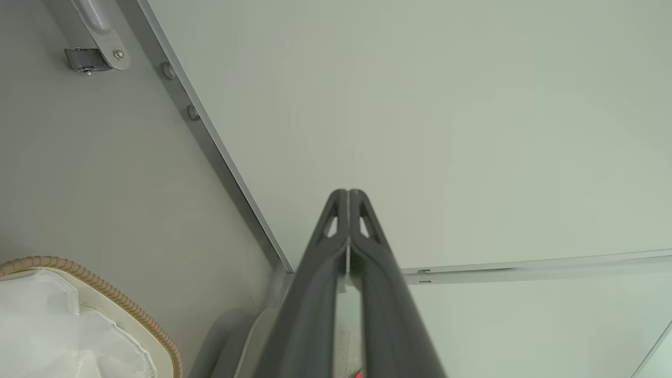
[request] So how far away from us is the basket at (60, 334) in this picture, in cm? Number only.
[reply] 35.6
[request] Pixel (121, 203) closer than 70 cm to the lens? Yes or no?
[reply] yes
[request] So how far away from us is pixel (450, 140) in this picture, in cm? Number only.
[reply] 59.0
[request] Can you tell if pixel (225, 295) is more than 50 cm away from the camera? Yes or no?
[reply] yes
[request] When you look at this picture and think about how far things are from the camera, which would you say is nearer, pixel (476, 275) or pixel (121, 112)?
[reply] pixel (121, 112)
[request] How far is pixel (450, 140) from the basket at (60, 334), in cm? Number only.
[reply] 67.2
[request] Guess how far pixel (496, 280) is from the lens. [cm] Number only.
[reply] 78.8
